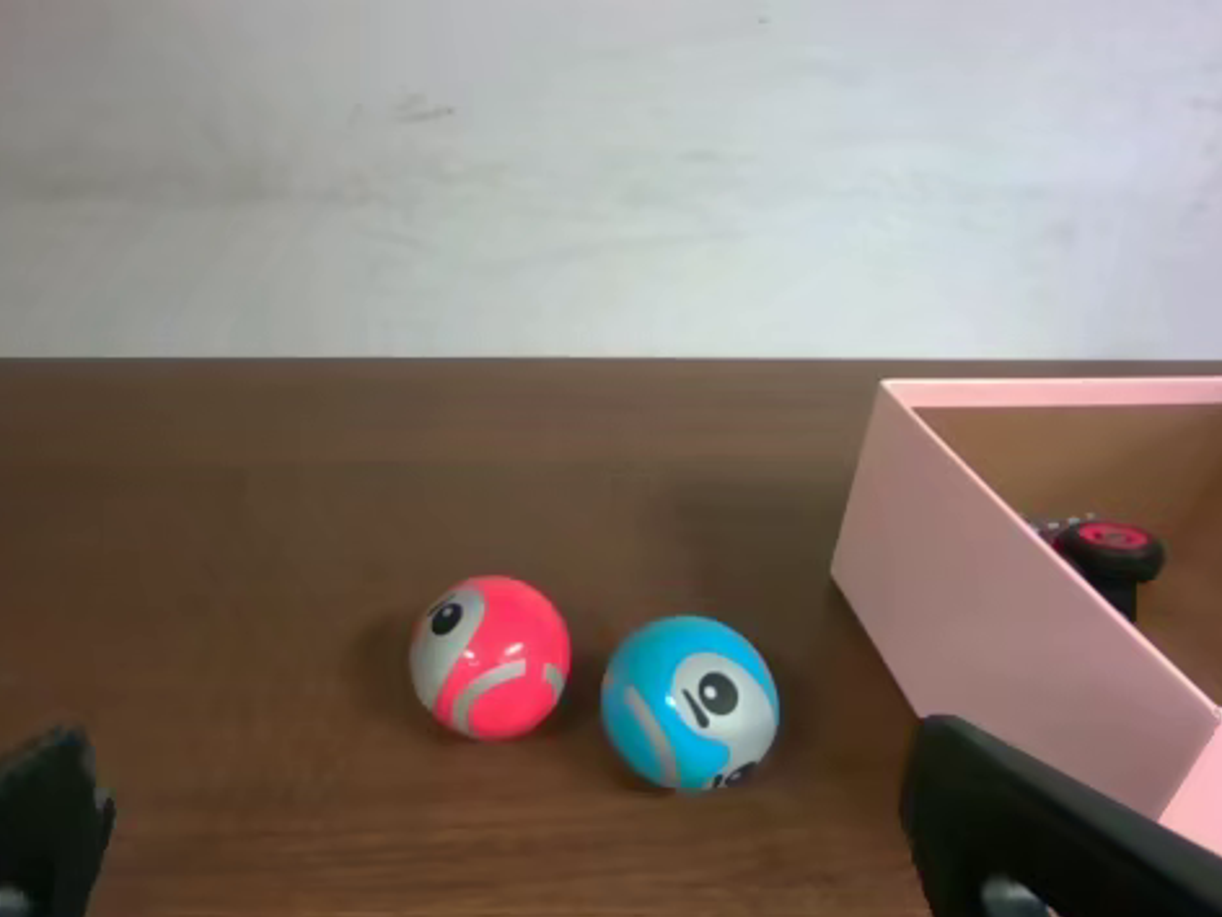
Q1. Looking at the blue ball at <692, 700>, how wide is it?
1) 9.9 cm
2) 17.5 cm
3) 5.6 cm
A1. 3)

